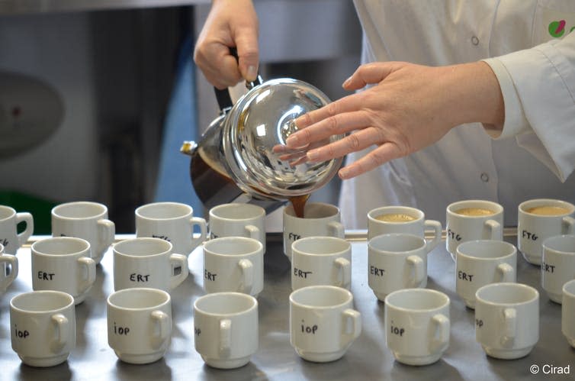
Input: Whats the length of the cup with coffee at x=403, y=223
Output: 0.08 metres.
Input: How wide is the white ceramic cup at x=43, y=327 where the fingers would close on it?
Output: 0.07 metres.
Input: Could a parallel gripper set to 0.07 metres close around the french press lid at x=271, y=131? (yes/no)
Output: No.
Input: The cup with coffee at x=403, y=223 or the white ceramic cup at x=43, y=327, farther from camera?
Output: The cup with coffee.
